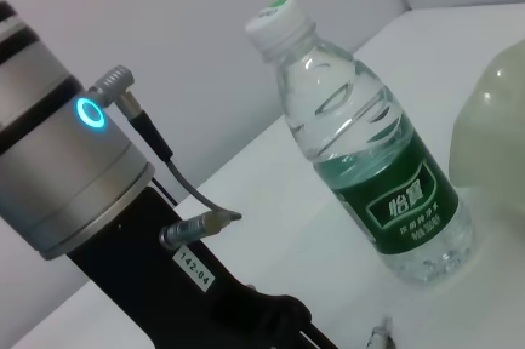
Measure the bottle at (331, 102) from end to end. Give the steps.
Real span ≈ 17.8 cm
Edge pixels: (264, 10), (455, 270)
Apparent span = √((455 − 264)² + (270 − 10)²) = 323 px
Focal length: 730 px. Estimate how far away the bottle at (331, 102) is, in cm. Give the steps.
Distance = focal length × real span ÷ apparent span = 730 × 17.8 ÷ 323 = 40.2 cm
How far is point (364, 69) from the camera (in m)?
0.389
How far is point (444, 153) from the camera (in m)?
0.544
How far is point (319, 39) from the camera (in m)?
0.383
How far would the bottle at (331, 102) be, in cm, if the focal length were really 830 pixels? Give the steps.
Distance = focal length × real span ÷ apparent span = 830 × 17.8 ÷ 323 = 45.7 cm
